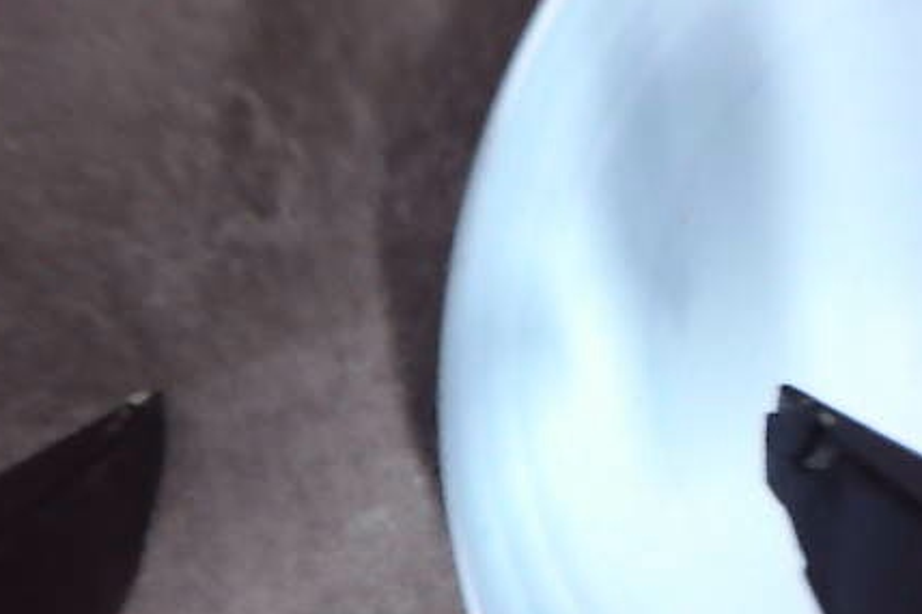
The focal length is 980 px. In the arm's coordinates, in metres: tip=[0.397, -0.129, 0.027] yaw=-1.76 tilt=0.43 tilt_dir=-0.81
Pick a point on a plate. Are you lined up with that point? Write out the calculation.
Plate: pixel (798, 138)
Spot straight below the gripper: (441, 402)
Error right in the image ~ 0.063 m
Error up in the image ~ 0.041 m
Image right, in the arm's axes = (cos(yaw), sin(yaw)) = (cos(-1.76), sin(-1.76)) = (-0.188, -0.982)
Image up, in the arm's axes = (-sin(yaw), cos(yaw)) = (0.982, -0.188)
Move = error right * image right + error up * image up = 0.063 * (-0.188, -0.982) + 0.041 * (0.982, -0.188) = (0.028, -0.070) m
Goal = tip + move = (0.397, -0.129) + (0.028, -0.070) = (0.425, -0.199) m
Distance to move = sqrt(0.028**2 + (-0.070)**2) = 0.075 m
Lined up (within 0.02 m)? 0.075 >= 0.02, so no
